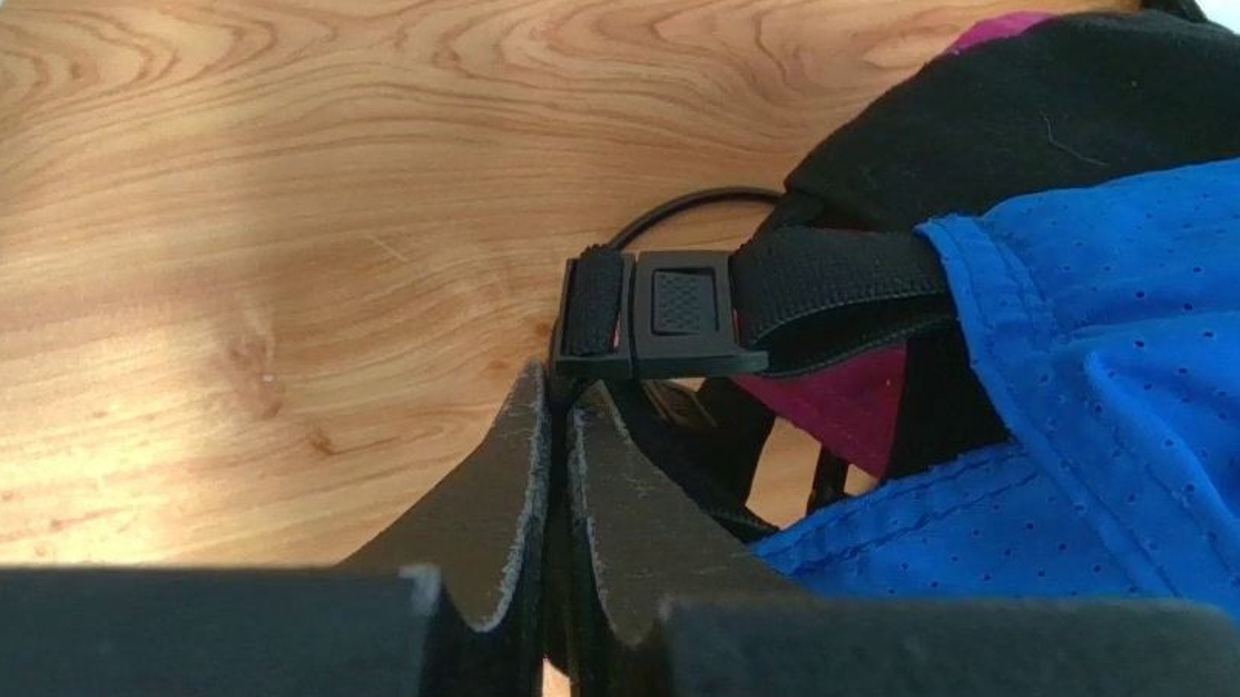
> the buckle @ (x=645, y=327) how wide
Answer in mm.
25
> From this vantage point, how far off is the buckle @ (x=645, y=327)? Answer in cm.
14.0
